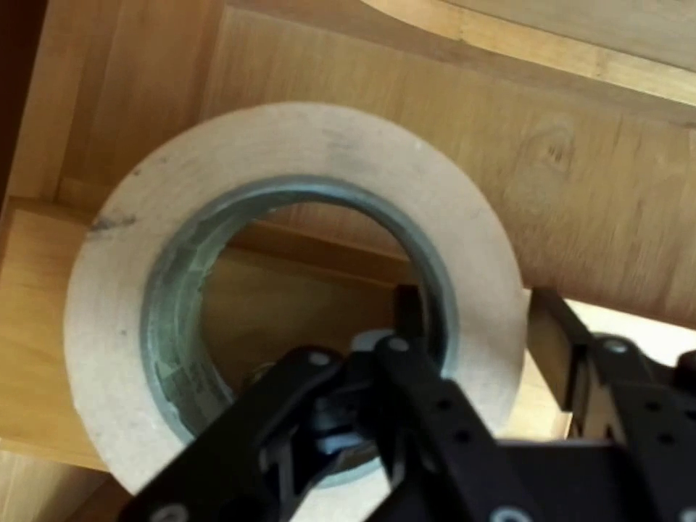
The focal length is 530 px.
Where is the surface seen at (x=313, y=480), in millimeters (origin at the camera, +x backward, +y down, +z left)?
(-116, 48, 7)

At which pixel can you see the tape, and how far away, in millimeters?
[291,141], 148 millimeters

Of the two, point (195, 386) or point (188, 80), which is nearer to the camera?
point (195, 386)

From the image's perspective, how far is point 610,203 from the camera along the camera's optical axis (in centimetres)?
34.0

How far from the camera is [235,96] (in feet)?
1.124

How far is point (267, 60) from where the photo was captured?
340mm

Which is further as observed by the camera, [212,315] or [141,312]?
[212,315]

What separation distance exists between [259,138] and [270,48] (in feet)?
0.713

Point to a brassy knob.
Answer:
[261, 372]

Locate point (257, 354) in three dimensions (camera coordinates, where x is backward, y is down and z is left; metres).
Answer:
(-0.187, 0.032, 0.031)

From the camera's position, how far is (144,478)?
0.152 meters

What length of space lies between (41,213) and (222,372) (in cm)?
8.4

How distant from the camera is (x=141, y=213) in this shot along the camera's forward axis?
0.149 m

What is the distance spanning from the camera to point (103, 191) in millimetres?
208

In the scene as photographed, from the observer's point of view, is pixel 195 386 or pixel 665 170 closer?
pixel 195 386

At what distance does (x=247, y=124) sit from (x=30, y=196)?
0.339 feet

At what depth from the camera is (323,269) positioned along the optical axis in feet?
0.618

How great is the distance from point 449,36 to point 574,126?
0.343ft

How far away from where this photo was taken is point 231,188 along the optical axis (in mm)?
148
